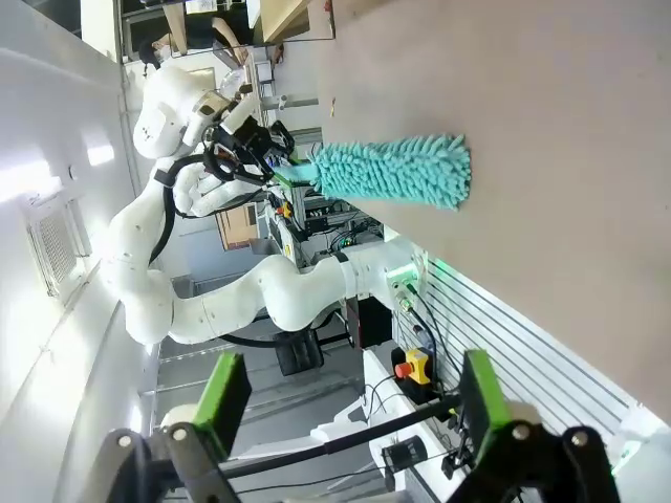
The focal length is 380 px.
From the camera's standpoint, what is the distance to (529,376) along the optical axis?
67.2 centimetres

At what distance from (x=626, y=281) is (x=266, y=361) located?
17.913ft

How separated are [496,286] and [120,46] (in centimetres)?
679.3

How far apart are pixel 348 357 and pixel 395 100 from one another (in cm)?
503.9

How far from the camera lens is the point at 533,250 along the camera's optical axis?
406 mm

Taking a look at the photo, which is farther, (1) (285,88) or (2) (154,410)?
(2) (154,410)

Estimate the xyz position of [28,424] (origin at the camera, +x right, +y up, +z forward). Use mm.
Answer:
(-2728, -1468, 2457)

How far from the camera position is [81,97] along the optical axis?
4179 mm

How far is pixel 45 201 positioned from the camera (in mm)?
3380

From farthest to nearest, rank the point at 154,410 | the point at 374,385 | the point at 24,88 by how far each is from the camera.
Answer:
the point at 154,410 → the point at 24,88 → the point at 374,385

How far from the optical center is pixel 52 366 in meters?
3.124

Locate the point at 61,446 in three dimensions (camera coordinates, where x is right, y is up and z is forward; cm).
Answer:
(-269.0, -184.4, 283.7)

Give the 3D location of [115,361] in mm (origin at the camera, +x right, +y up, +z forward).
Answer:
(-2886, -1322, 4506)

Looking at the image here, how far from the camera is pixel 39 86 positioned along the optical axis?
3123 millimetres

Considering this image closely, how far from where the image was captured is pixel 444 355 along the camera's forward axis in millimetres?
988

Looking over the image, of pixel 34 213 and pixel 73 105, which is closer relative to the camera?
pixel 34 213

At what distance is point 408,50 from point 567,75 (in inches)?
13.56

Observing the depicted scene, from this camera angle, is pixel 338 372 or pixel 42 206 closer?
pixel 42 206

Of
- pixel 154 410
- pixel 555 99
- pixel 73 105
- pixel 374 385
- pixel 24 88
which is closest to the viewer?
pixel 555 99

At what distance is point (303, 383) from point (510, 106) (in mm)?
5149

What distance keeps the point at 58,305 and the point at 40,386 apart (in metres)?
0.977

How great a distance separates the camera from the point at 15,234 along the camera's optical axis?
9.130 feet

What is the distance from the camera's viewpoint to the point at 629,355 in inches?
10.88
